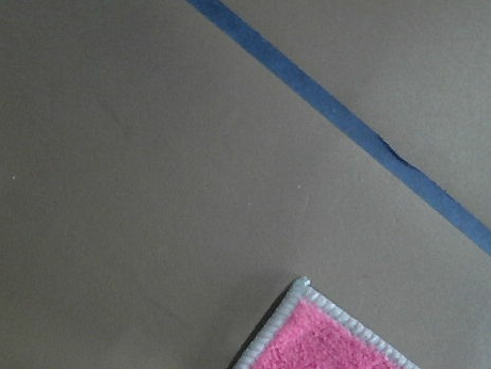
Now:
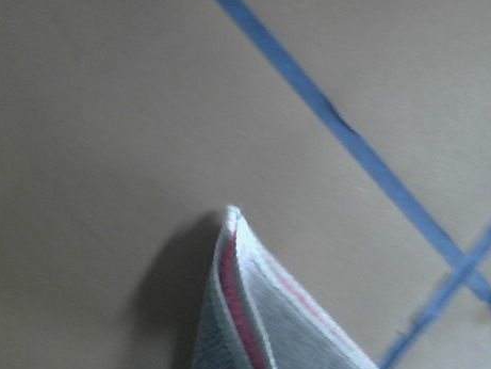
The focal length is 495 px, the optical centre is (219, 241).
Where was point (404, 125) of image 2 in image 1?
[465, 152]
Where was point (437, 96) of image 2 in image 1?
out of view
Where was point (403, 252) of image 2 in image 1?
[482, 285]
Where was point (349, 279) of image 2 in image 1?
[430, 322]
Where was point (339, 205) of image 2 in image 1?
[409, 246]
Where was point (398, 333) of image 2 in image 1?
out of view
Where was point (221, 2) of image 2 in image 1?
[261, 59]
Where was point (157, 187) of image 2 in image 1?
[221, 257]
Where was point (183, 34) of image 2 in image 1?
[228, 98]
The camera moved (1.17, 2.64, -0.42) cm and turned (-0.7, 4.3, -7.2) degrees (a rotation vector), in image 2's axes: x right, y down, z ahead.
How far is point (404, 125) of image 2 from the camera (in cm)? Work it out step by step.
Match in image 1: (465, 152)
Lens distortion: small
With the camera's turn undone = (465, 152) rotated by (0.7, -4.3, 7.2) degrees = (430, 177)
Parallax in y = 177 - 125 = 52 px
Pixels from centre = 177 - 241 = -64 px
Depth = (focal length * move down - pixels from centre * move ahead) / parallax = (495 * 2.64 - (-64) * (-0.42)) / 52 = (1306.8 - 26.88) / 52 = 1279.92 / 52 = 24.6 cm
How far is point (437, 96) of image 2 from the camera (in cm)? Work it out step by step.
Match in image 1: out of view, so can't triangulate
Estimated depth ≈ 25.0 cm
